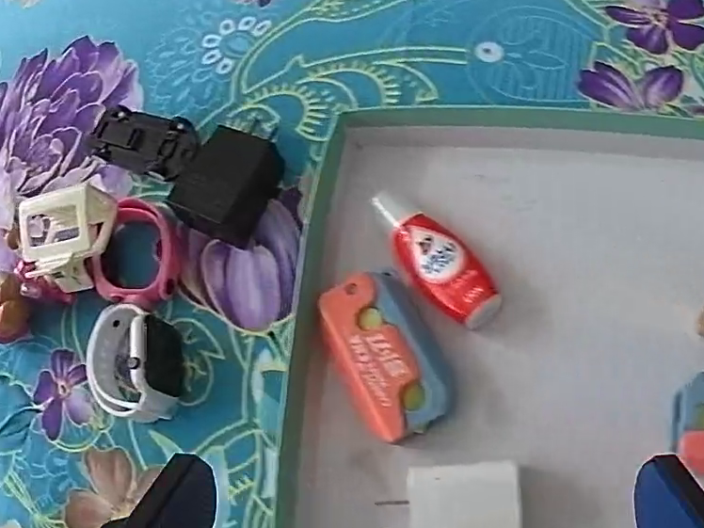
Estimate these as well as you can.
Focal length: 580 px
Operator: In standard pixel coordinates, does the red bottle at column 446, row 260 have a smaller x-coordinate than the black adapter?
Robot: no
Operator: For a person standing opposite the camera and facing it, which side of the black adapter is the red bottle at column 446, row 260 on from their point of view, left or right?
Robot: left
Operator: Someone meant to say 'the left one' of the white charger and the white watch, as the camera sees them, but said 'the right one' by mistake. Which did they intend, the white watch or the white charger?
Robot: the white watch
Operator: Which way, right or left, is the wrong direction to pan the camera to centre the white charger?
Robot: left
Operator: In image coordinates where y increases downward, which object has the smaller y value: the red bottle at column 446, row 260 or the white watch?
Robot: the red bottle
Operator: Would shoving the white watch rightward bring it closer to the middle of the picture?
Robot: yes
